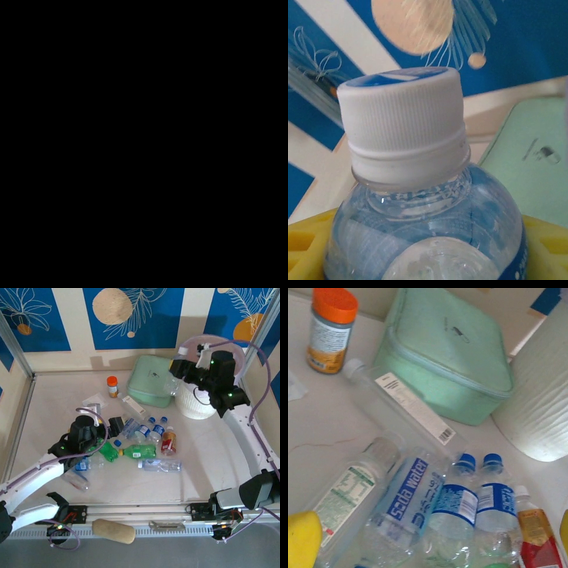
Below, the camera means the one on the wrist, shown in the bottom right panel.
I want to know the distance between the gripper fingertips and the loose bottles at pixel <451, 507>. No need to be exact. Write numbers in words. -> eighteen centimetres
